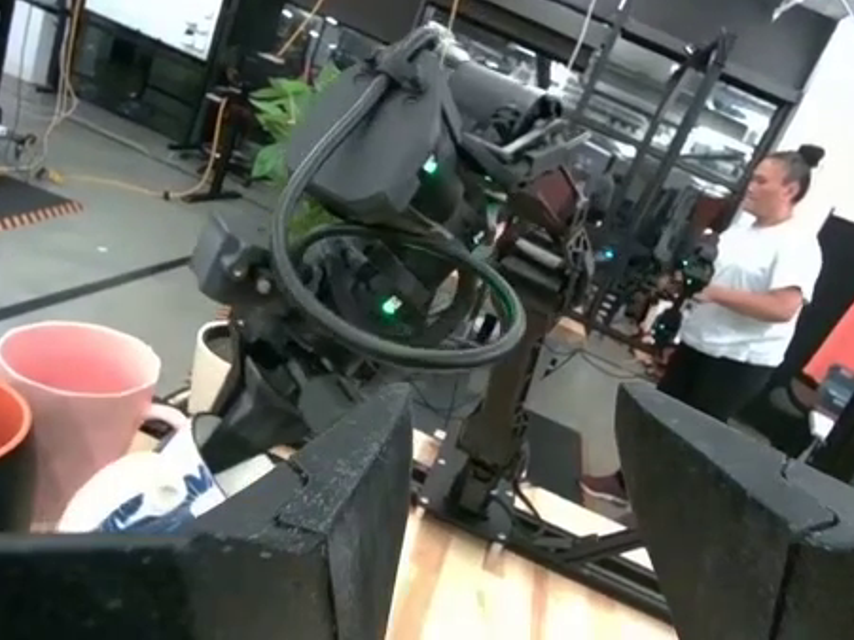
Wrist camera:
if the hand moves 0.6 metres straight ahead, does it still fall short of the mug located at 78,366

no

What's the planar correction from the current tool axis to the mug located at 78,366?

It's 0.264 metres to the left and 0.120 metres down.

